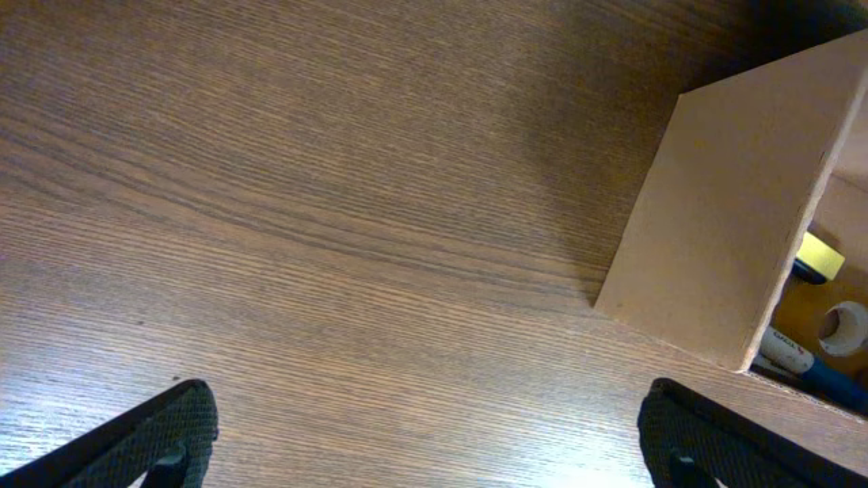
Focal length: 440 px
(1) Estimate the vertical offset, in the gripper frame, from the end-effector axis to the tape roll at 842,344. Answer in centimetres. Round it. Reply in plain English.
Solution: For the arm to point straight at the tape roll at 842,344, its up/down shift in gripper coordinates is 10 cm down.
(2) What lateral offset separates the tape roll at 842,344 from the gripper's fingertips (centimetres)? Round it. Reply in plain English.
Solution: The arm's lateral step to align the jaws with the tape roll at 842,344 is 25 cm right.
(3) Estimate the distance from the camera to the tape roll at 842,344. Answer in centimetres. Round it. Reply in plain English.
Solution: The estimated depth of the tape roll at 842,344 from the camera is 27 cm.
